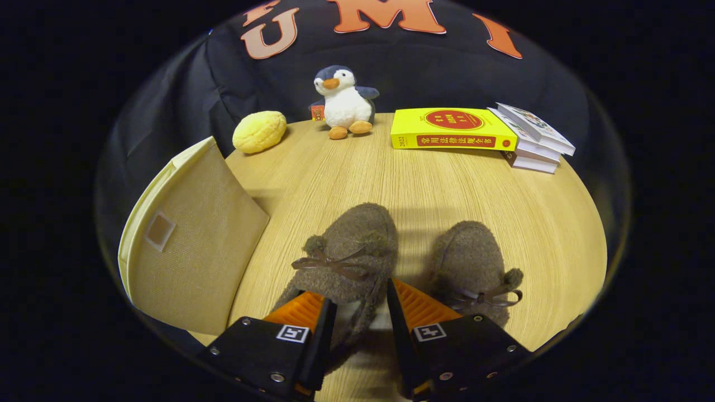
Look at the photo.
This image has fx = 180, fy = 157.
Query: Estimate the camera's range to the wooden counter at pixel 447,184. In mm, please. Answer in JSON.
Result: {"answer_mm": 275}
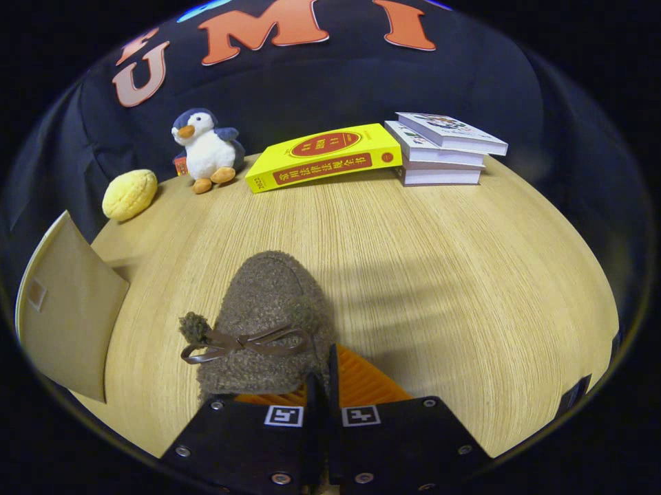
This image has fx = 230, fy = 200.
Query: Estimate the camera's range to the plush penguin at pixel 206,150. In mm, please. Answer in JSON.
Result: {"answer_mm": 378}
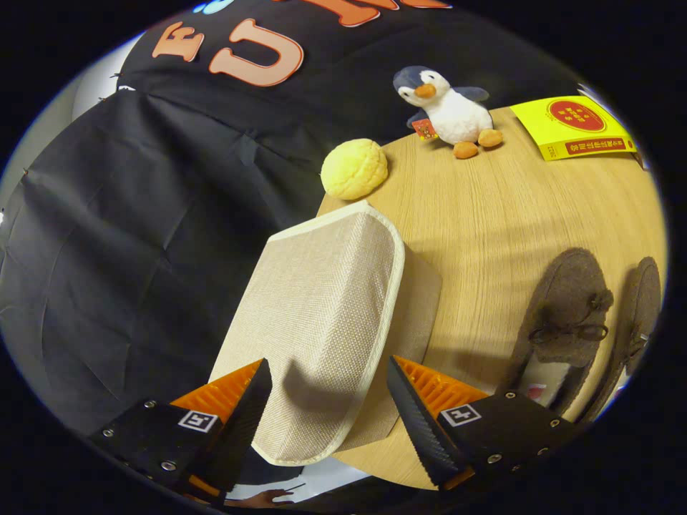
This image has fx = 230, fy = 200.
Query: Estimate the camera's range to the beige storage box at pixel 320,314. In mm, please. Answer in JSON.
Result: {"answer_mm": 160}
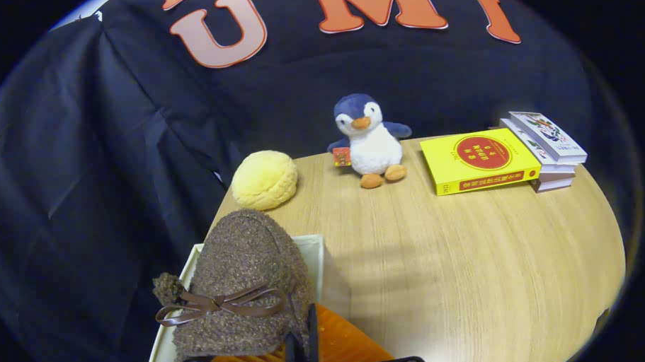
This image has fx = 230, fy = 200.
Query: Estimate the camera's range to the yellow bun-shaped toy at pixel 264,179. In mm, please. Answer in JSON.
Result: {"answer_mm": 490}
